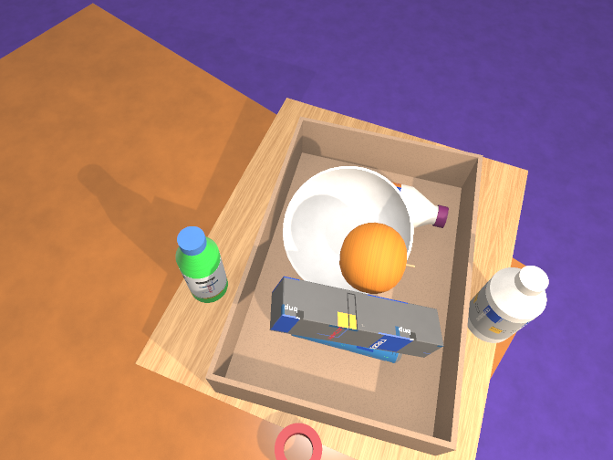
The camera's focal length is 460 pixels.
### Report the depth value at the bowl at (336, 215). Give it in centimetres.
Approx. 62.2 cm.

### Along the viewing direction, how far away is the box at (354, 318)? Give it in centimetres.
Approx. 46.9 cm.

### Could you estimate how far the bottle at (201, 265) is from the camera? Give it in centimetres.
Approx. 51.8 cm.

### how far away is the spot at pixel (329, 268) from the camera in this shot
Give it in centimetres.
Approx. 61.2 cm.

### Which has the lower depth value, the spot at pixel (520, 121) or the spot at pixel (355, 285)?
The spot at pixel (355, 285).

